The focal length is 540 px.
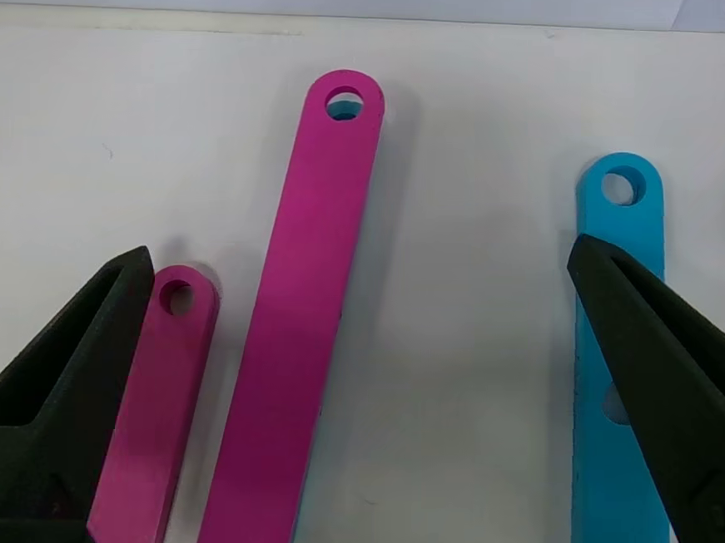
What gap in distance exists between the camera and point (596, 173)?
138 mm

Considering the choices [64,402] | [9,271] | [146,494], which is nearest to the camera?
[64,402]

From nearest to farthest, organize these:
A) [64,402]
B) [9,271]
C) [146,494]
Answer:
1. [64,402]
2. [146,494]
3. [9,271]

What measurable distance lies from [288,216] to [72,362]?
6.1cm

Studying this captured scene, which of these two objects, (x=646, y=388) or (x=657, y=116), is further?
(x=657, y=116)

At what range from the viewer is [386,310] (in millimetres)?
138

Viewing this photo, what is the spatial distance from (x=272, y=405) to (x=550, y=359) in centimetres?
6.8

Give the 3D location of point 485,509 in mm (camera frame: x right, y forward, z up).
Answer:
(29, 128, -56)

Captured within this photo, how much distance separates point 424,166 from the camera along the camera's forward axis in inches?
5.74

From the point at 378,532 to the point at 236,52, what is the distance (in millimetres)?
134

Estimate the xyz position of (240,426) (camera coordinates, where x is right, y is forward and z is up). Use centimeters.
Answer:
(-2.8, 12.0, -3.5)

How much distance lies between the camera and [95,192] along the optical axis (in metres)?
0.15

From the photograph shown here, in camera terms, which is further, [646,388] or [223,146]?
[223,146]

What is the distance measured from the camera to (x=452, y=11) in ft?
0.50

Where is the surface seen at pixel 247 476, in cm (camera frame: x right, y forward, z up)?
(-2.6, 11.8, -4.6)

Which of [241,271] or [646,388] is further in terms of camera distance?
[241,271]

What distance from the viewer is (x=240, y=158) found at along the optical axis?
5.81 inches

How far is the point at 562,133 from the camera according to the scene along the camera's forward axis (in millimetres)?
147

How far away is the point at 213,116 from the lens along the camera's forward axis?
15.0 centimetres

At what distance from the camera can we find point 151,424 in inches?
4.95

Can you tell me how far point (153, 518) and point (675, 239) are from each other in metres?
0.14

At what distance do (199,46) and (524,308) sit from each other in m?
0.12

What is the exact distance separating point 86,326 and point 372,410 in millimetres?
69
